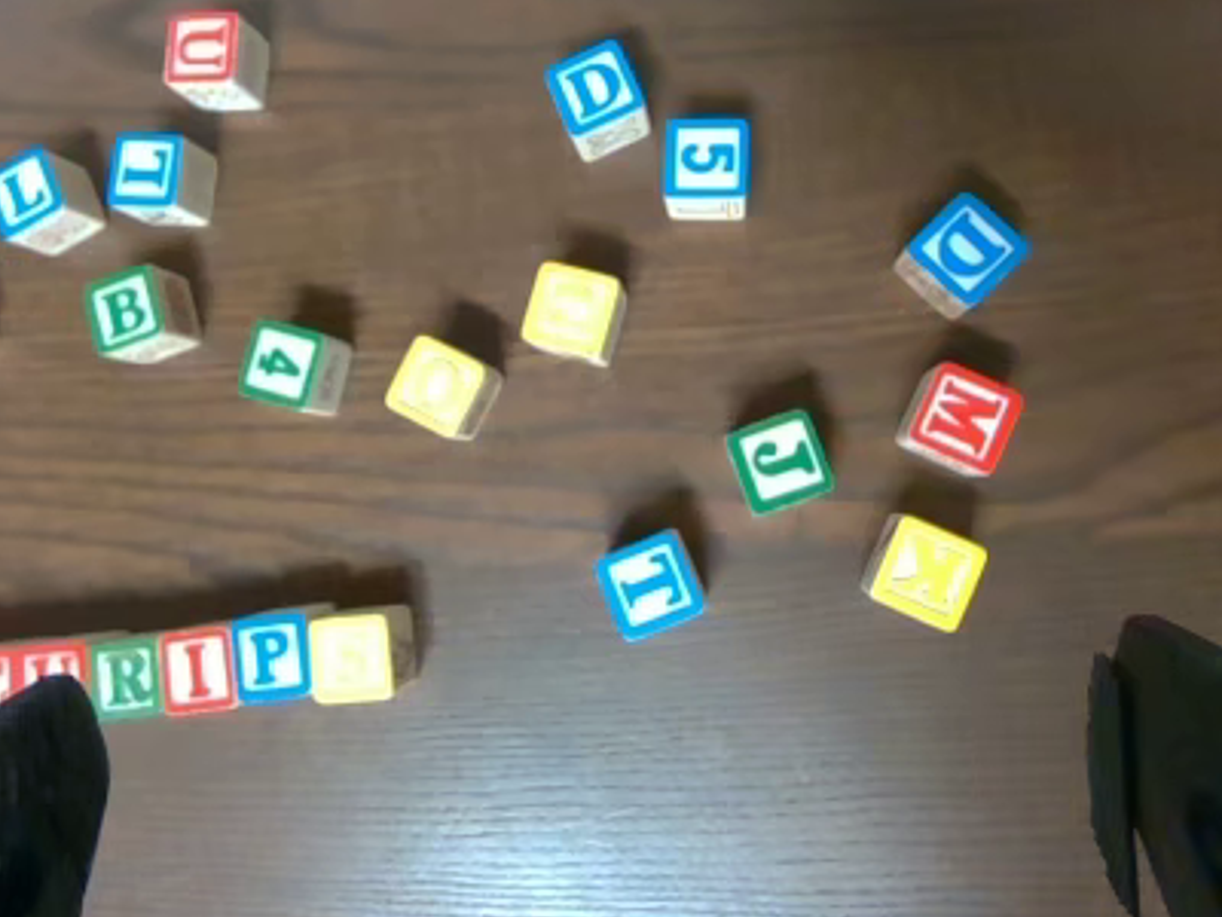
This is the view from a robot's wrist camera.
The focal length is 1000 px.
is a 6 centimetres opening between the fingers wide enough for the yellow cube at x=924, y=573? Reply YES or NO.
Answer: YES
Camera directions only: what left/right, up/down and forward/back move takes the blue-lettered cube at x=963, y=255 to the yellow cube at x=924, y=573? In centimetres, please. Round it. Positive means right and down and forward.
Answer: -2, +11, -1
